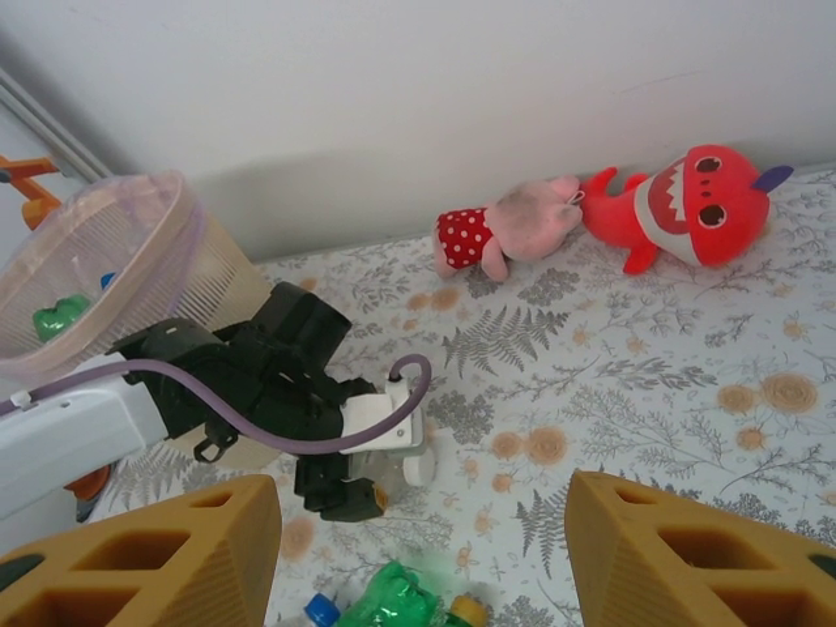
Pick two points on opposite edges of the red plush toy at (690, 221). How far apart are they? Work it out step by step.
Physical size ≈ 11.2 cm
Opposite edges: (683, 158), (695, 264)
Apparent size = sqrt((695 - 683)^2 + (264 - 158)^2) = 107 px
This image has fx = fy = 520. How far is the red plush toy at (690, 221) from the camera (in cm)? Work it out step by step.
Depth = focal length * physical size / apparent size = 520 * 11.2 / 107 = 54.4 cm
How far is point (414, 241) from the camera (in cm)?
79.4
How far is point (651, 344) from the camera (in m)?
0.527
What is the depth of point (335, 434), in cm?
44.8
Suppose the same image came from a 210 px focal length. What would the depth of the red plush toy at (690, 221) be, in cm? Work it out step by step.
Depth = focal length * physical size / apparent size = 210 * 11.2 / 107 = 22.0 cm
